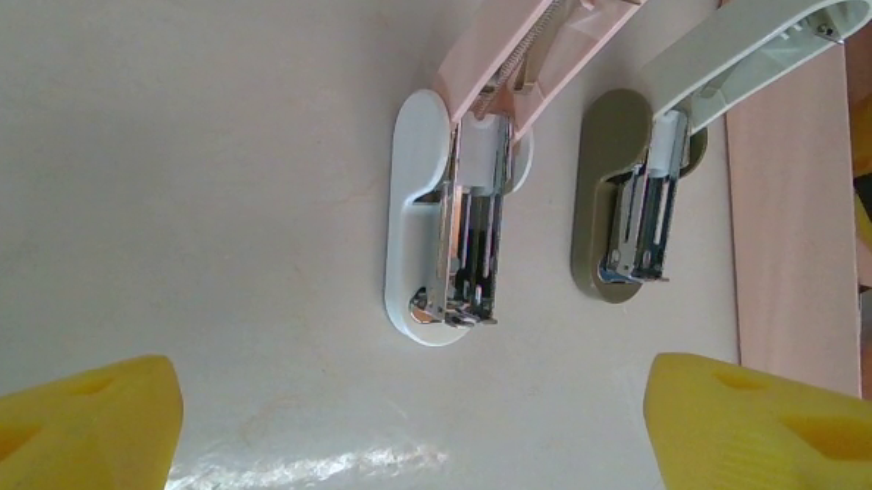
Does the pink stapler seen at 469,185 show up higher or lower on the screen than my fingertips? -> higher
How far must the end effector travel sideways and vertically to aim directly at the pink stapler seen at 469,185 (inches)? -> right: 0.6 inches, up: 0.3 inches
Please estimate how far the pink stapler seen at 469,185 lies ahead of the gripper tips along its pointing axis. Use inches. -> 2.2 inches
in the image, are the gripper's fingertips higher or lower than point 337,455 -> higher
